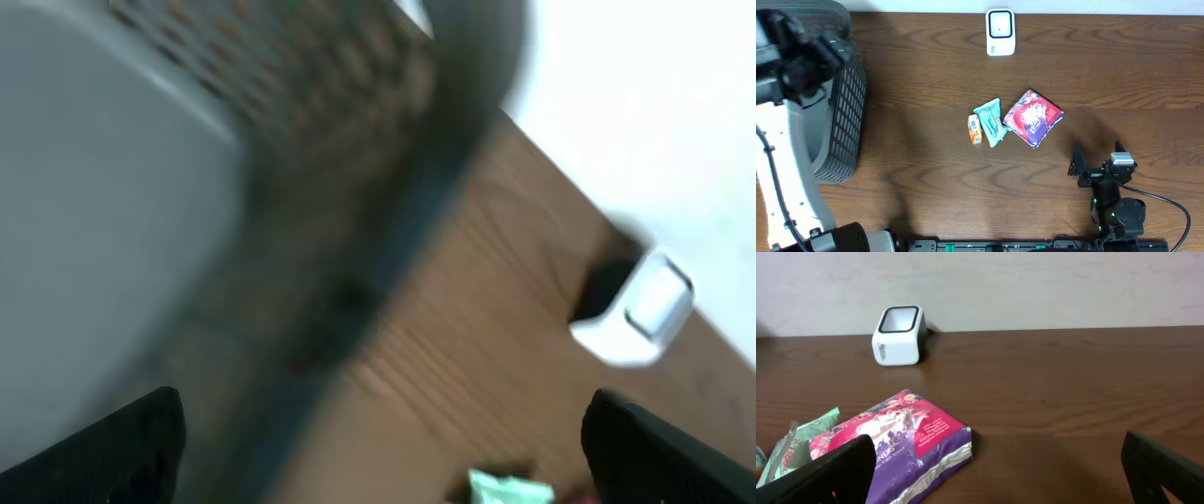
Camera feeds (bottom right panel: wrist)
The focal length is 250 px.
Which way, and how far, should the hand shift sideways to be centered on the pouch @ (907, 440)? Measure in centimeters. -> 9cm to the left
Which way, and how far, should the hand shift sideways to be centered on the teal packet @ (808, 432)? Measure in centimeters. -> 22cm to the left
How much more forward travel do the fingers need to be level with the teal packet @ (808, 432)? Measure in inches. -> approx. 6in
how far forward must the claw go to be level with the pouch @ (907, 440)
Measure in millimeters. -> approx. 112mm
